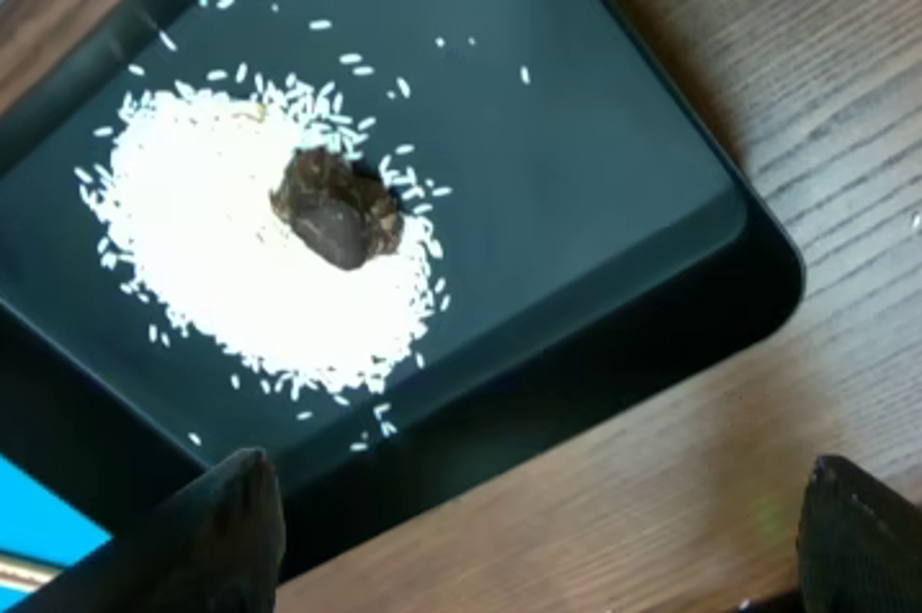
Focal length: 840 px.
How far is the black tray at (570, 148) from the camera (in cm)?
27.7
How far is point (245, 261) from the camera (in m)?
0.295
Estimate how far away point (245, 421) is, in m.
0.334
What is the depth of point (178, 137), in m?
0.273
